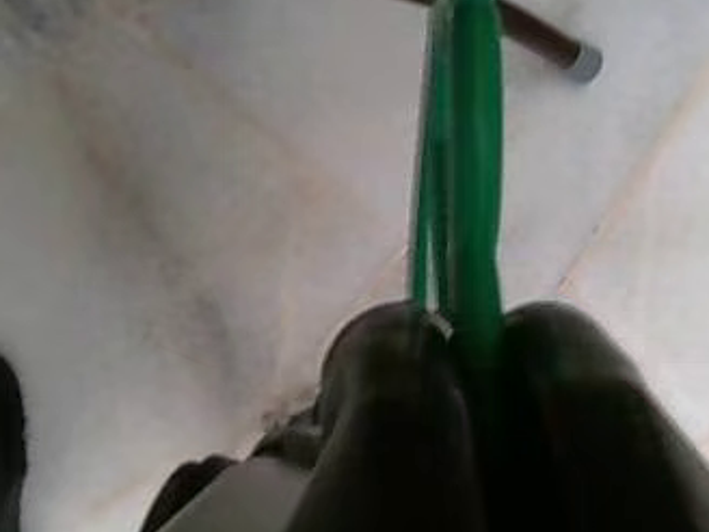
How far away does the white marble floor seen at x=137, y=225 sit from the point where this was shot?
0.634 m
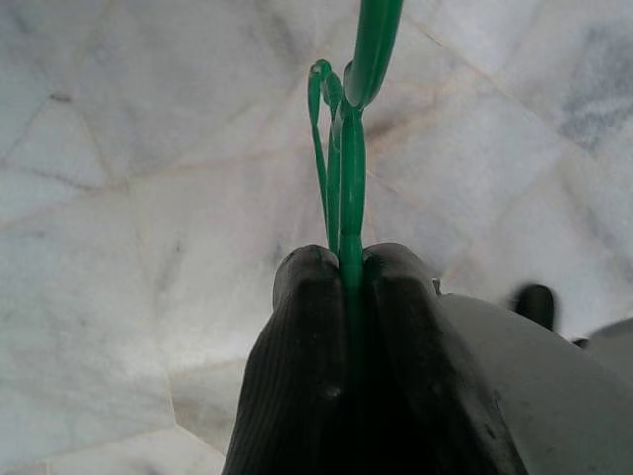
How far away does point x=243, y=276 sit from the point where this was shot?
0.627 m
